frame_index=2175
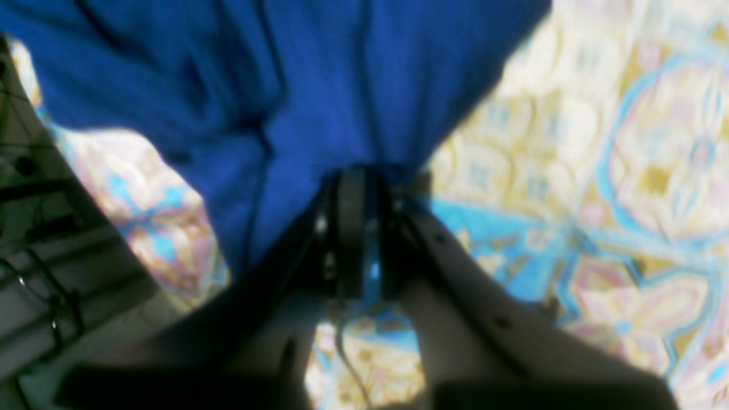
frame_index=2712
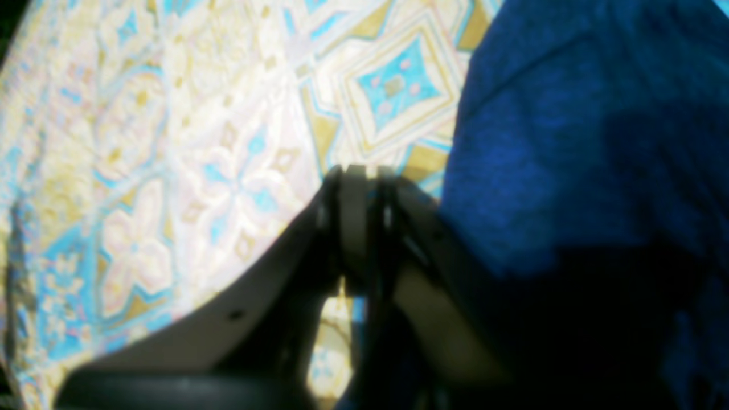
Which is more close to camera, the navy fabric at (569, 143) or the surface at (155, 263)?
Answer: the navy fabric at (569, 143)
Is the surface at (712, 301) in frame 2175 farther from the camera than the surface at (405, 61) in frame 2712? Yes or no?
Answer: yes
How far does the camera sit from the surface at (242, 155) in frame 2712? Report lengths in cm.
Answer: approx. 15.7 cm
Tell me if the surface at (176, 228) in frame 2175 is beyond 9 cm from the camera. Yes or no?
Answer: yes
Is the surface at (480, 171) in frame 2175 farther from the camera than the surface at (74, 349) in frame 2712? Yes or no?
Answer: no
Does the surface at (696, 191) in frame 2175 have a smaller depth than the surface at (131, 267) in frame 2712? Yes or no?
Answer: yes
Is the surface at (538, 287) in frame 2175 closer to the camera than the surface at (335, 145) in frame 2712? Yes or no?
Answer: no
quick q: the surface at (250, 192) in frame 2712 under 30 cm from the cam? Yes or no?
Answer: yes
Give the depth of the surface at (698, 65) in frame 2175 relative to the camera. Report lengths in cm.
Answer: approx. 12.8 cm
